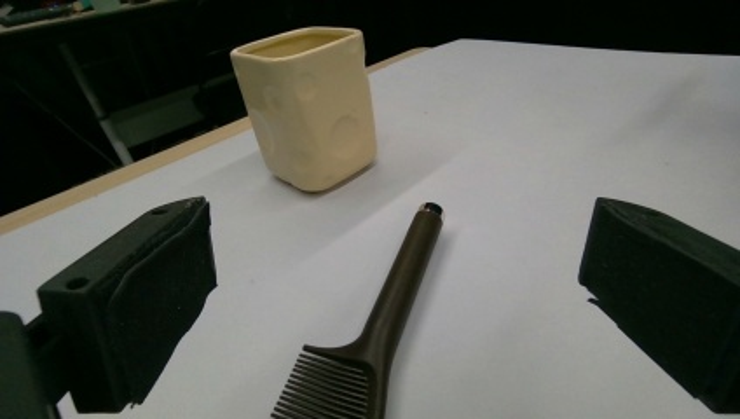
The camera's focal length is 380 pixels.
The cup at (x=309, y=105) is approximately 102 mm in width.
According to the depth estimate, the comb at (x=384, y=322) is 185 mm from the camera.
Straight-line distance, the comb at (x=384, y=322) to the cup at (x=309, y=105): 157 mm.
